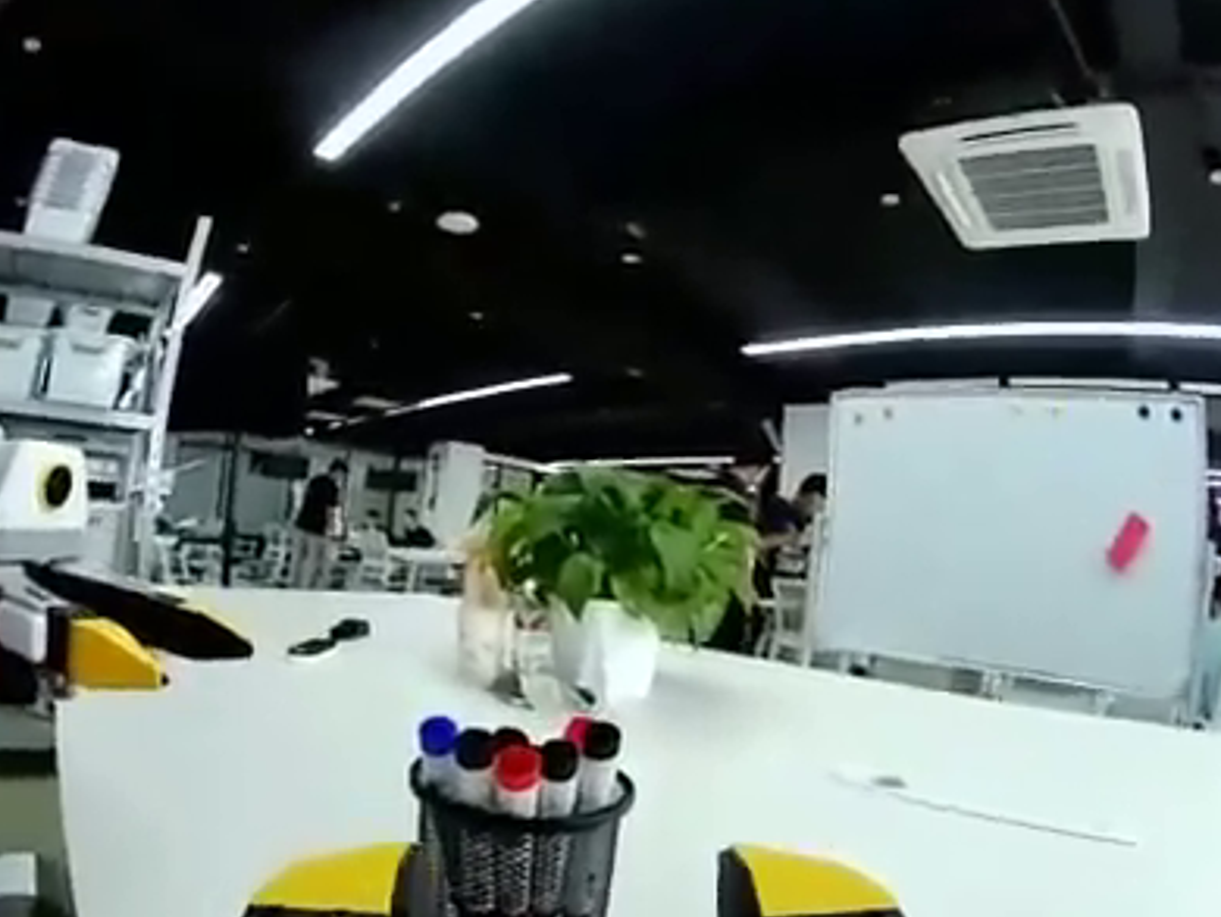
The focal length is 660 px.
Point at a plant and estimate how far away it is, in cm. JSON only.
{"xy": [655, 543], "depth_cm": 74.4}
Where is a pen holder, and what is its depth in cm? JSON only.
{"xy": [521, 884], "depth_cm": 21.4}
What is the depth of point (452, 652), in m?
1.10
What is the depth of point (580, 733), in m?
0.23
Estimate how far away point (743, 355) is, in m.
4.74
